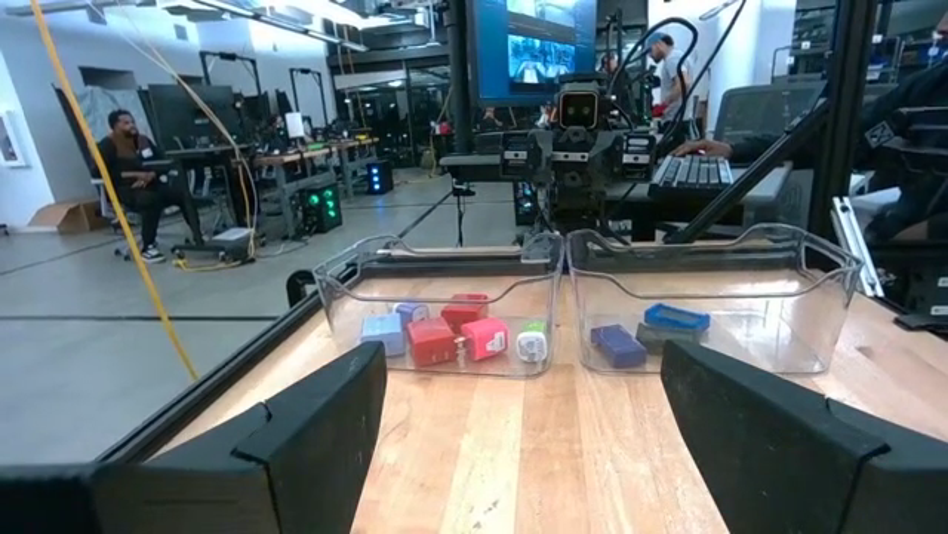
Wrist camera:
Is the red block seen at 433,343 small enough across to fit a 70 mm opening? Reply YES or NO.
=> YES
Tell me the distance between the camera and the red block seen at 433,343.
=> 488 mm
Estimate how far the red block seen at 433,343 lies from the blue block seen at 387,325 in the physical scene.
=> 50 mm
